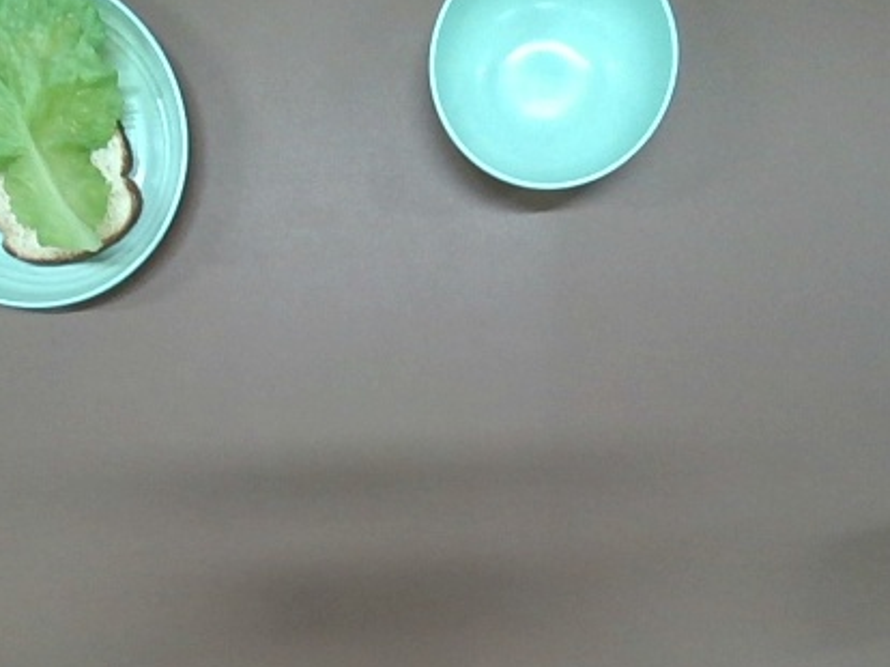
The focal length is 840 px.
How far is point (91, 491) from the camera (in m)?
0.560
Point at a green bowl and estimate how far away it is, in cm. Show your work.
Location: (555, 52)
Opposite edges: (431, 59), (678, 59)
Apparent span = 678 - 431 = 247 px
True span: about 13.4 cm
Depth = focal length * true span / apparent span = 840 * 13.4 / 247 = 45.6 cm
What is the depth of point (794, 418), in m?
0.535
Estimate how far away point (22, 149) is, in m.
0.487
